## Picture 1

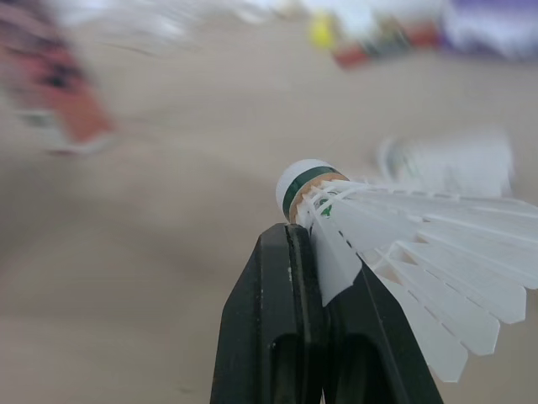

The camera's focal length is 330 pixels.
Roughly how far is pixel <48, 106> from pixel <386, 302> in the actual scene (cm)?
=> approximately 34.2 centimetres
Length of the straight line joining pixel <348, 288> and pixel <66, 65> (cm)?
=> approximately 31.3 centimetres
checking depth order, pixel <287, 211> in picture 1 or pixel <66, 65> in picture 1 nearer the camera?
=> pixel <287, 211> in picture 1
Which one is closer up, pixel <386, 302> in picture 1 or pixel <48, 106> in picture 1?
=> pixel <386, 302> in picture 1
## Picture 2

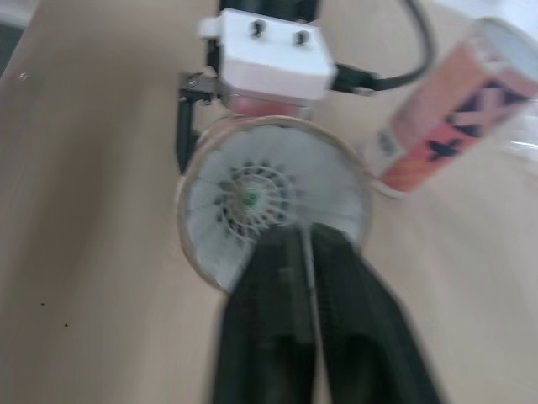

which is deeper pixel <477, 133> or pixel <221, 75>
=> pixel <477, 133>
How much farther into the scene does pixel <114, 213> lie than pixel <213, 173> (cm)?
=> approximately 10.7 centimetres
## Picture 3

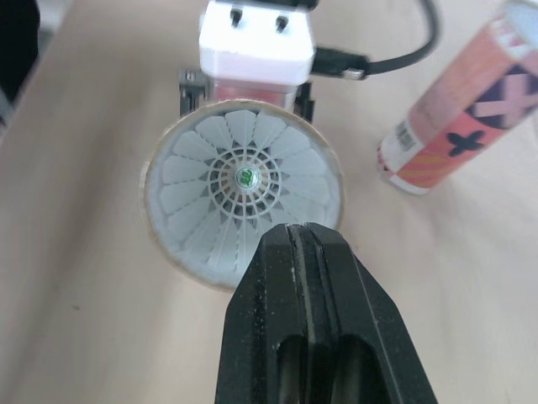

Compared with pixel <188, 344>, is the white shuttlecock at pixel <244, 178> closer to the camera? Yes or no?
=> yes
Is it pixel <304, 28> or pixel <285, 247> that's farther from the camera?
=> pixel <304, 28>
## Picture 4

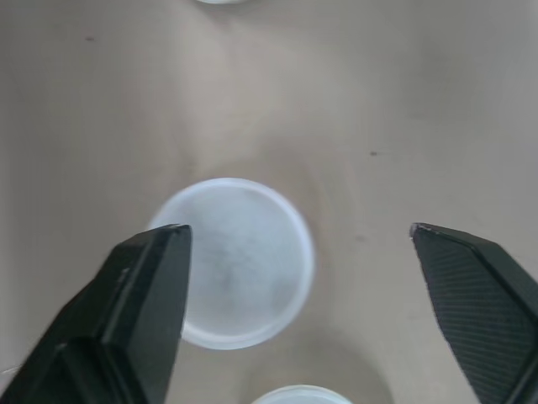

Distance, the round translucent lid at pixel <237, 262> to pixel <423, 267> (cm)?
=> approximately 7.1 centimetres
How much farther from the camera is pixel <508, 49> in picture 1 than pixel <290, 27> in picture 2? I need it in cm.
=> 25.9 centimetres
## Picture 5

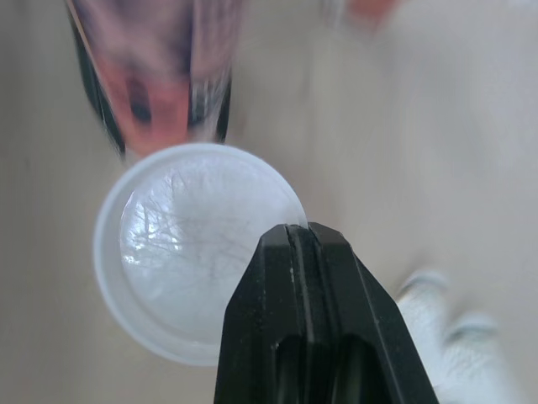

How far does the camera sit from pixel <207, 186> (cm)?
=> approximately 10.9 centimetres
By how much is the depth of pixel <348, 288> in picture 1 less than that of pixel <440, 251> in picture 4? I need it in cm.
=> 2.1 centimetres
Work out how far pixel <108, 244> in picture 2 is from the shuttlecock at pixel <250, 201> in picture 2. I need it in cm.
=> approximately 12.7 centimetres
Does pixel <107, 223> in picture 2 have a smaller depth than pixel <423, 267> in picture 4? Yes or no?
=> no
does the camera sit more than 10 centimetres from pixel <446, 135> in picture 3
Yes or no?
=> yes
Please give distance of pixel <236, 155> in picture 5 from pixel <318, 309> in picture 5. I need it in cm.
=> approximately 6.2 centimetres
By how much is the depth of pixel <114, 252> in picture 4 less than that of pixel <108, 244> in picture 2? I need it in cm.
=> 13.8 centimetres
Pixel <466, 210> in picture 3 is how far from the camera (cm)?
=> approximately 32.3 centimetres
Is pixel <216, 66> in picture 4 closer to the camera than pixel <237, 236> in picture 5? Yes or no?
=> no
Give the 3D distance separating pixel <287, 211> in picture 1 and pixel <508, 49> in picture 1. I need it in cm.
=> approximately 45.8 centimetres
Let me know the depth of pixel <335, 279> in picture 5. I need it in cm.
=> approximately 6.4 centimetres
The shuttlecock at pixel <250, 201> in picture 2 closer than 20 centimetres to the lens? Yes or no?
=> yes
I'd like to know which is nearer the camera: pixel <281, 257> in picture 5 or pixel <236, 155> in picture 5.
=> pixel <281, 257> in picture 5
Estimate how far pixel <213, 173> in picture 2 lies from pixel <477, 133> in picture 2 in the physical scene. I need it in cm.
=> approximately 21.8 centimetres
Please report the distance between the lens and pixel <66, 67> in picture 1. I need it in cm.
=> approximately 27.6 centimetres
